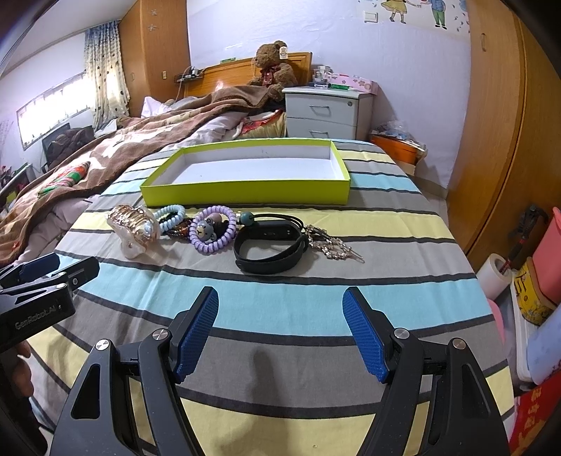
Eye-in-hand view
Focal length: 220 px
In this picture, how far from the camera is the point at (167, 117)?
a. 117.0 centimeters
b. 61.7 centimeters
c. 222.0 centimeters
a

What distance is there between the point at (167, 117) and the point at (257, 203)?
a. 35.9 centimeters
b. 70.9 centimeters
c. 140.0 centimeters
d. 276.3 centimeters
c

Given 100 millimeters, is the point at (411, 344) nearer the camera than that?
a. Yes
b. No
a

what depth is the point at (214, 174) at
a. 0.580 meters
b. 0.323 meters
b

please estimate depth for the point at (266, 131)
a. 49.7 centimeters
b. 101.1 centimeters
b

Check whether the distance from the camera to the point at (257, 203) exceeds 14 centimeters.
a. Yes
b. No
a

